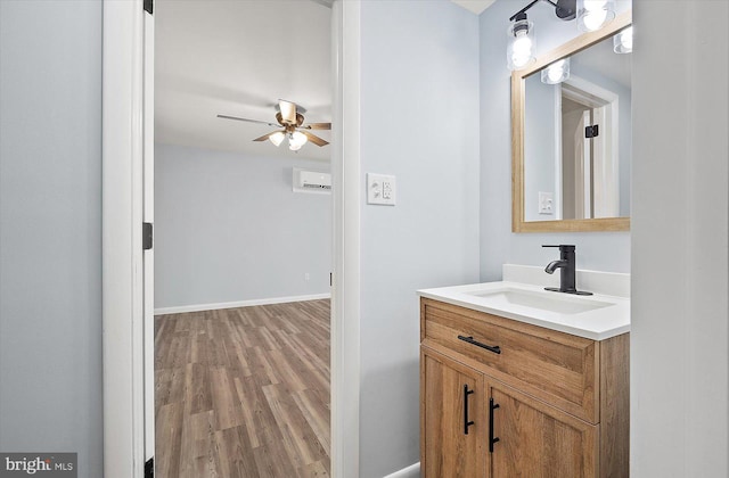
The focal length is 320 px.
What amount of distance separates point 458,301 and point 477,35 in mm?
1447

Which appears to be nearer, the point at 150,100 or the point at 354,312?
the point at 150,100

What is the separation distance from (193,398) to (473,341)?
6.52 feet

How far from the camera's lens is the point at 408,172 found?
1.45 metres

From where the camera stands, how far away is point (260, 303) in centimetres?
506

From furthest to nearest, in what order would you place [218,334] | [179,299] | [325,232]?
[325,232] → [179,299] → [218,334]

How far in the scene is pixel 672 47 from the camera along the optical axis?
0.23m

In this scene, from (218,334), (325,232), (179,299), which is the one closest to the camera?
(218,334)

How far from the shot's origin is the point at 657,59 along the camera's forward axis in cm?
24

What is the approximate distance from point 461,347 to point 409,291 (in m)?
0.40

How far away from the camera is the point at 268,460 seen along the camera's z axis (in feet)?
5.12

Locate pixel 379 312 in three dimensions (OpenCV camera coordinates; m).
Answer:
(0.07, 0.31, 1.37)

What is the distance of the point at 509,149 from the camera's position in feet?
5.09

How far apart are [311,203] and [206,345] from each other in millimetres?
2907

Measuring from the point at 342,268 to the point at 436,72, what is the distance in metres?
1.04

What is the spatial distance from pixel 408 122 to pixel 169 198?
13.8 feet

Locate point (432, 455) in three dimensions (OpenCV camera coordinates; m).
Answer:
(0.26, 0.82, 1.21)

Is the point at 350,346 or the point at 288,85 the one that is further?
the point at 288,85

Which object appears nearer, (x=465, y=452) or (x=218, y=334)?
(x=465, y=452)

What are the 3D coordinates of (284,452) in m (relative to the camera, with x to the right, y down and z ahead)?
(-0.40, 1.08, 1.62)

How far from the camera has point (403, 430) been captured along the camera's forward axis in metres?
1.41

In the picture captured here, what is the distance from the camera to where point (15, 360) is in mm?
843

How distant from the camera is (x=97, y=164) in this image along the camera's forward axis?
0.92 meters
